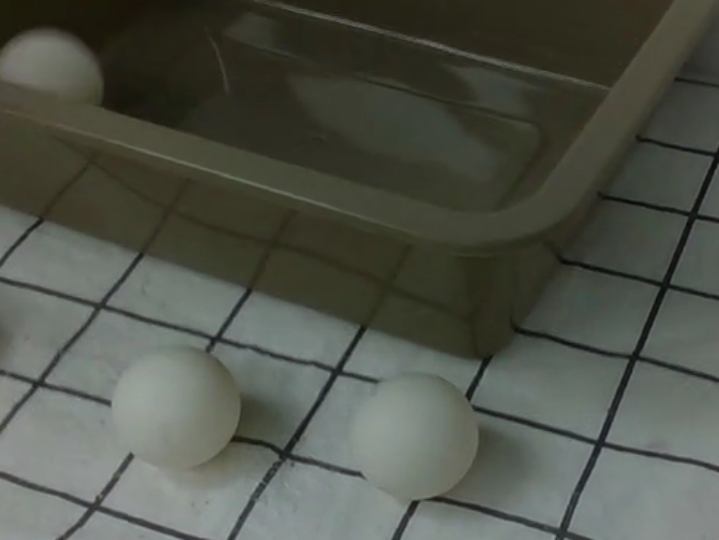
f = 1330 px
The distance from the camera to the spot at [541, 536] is 36.4 cm.
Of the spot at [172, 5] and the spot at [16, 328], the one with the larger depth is the spot at [172, 5].
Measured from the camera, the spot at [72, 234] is 45.2 cm away.
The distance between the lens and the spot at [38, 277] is 44.2 cm.
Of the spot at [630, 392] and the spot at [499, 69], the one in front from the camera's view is the spot at [630, 392].
